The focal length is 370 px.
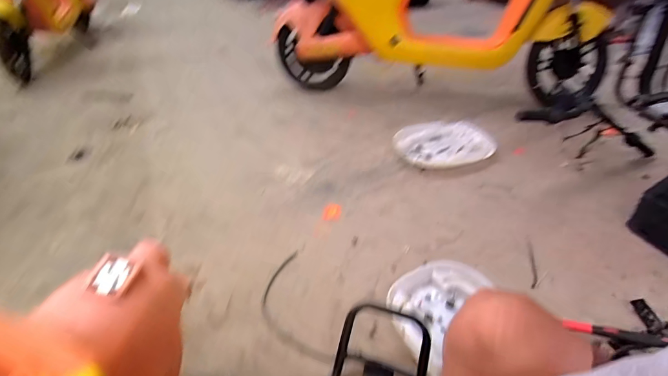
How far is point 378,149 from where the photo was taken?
146.1cm

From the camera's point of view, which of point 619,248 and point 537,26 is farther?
point 537,26

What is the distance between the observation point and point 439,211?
1.127m

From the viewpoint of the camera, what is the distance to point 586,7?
5.015ft

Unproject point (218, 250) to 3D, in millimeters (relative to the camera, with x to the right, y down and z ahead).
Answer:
(-327, 179, 1045)

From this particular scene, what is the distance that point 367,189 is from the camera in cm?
117.6

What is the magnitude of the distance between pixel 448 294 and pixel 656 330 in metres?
0.416

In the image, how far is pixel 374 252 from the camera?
1.017 m

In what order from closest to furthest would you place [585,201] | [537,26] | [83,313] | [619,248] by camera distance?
[83,313], [619,248], [585,201], [537,26]

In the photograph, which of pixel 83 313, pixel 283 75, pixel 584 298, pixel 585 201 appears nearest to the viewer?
pixel 83 313

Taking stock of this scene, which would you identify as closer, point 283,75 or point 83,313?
point 83,313

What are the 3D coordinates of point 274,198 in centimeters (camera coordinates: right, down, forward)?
(-19.9, 3.6, 124.2)

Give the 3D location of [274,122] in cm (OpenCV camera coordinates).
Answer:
(-28.4, -31.1, 174.9)

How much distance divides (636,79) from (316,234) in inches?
41.50

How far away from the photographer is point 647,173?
1.243m

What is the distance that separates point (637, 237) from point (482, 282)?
0.525m

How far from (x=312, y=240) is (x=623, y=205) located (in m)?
0.936

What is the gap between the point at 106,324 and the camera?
447 millimetres

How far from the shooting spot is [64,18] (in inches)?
85.87

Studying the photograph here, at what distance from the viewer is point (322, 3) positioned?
1601 millimetres

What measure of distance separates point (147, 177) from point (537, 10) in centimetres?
165.9

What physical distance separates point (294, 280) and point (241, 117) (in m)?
1.041

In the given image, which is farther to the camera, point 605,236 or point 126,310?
point 605,236
